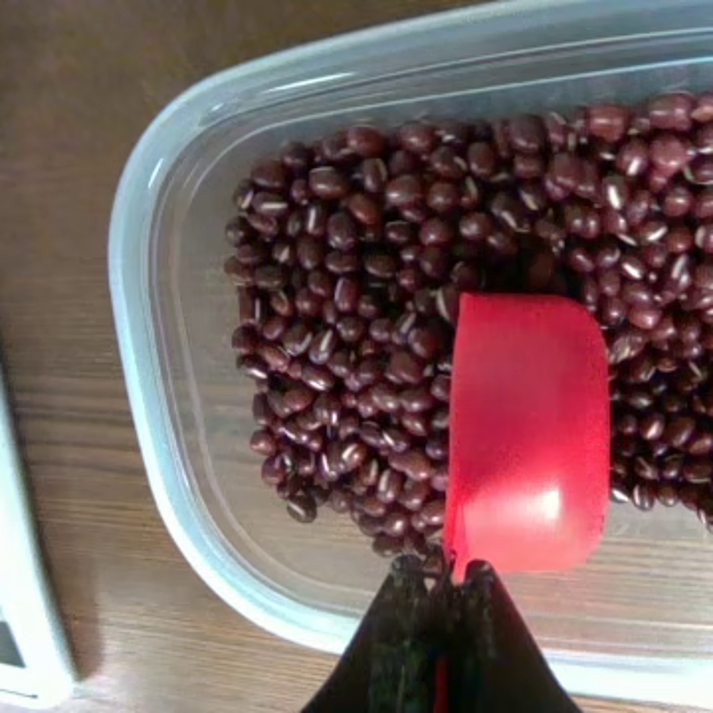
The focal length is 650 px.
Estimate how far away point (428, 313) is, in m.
0.13
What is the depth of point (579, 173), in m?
0.12
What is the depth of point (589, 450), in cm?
11.0
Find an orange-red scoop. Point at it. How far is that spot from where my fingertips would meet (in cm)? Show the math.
Where the fingertips would meet: at (452, 591), depth: about 9.5 cm
Orange-red scoop: at (527, 492), depth: about 10.6 cm
Forward = object depth - fingertip depth = 10.6 - 9.5 = 1.1 cm
Right of the fingertips: about 1.2 cm
Down from the fingertips: about -1.2 cm
Distance = sqrt(forward^2 + right^2 + down^2) = sqrt(1.1^2 + 1.2^2 + (-1.2)^2) = 2.0 cm
